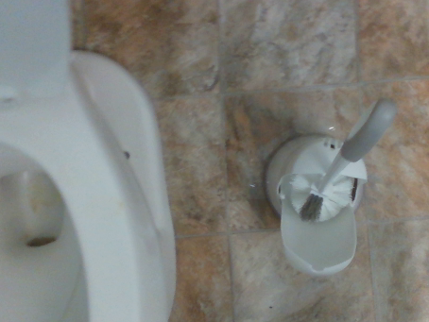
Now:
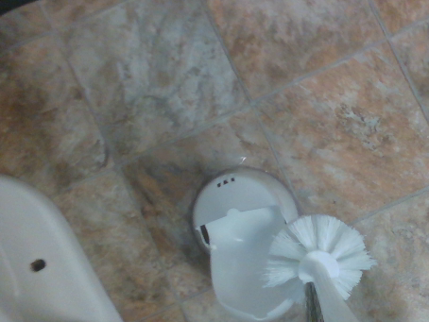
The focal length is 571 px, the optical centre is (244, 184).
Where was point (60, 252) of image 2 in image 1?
[147, 151]
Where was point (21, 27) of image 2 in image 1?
out of view
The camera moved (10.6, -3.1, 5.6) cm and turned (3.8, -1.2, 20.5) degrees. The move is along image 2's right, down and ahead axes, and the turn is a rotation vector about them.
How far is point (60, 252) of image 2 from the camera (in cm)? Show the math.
In image 1: (147, 151)
Lens distortion: small
Corrected for the turn = (147, 151) rotated by (-3.8, 1.2, -20.5) degrees = (160, 222)
Disparity in x = 160 - 60 = 100 px
Pixels from centre = 160 - 244 = -84 px
Depth = (focal length × move right - pixels from centre × move ahead) / disparity = (571 × 10.6 - (-84) × 5.6) / 100 = (6052.6 - (-470.4)) / 100 = 6523 / 100 = 65.2 cm
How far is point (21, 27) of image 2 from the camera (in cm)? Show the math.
In image 1: out of view, so can't triangulate
Estimated depth ≈ 70.0 cm
